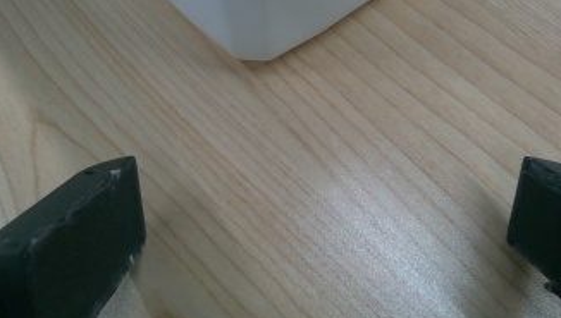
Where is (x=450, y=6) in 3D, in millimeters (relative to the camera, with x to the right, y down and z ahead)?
(60, -54, 129)

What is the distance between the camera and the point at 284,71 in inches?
4.72

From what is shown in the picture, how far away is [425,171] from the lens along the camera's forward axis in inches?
4.09

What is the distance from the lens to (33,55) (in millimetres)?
127

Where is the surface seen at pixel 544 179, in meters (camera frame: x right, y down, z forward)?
(0.052, 0.004, 0.071)

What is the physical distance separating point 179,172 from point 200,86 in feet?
0.097

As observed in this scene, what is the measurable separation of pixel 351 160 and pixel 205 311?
55mm

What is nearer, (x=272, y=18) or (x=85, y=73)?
(x=272, y=18)

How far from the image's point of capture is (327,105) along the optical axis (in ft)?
0.373

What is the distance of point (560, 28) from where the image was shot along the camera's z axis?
123mm

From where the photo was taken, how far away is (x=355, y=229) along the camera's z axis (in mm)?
98

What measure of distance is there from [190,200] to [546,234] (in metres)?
0.083

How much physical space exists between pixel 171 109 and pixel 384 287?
0.260 ft

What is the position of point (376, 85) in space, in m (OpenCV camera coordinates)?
(0.030, -0.023, 0.116)

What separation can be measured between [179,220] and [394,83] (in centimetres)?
7.6

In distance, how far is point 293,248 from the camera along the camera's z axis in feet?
0.317

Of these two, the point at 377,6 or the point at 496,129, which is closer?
the point at 496,129

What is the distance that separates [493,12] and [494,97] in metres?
0.036

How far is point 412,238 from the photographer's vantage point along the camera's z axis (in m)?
0.097

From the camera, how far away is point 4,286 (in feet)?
0.178

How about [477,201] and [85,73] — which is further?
[85,73]
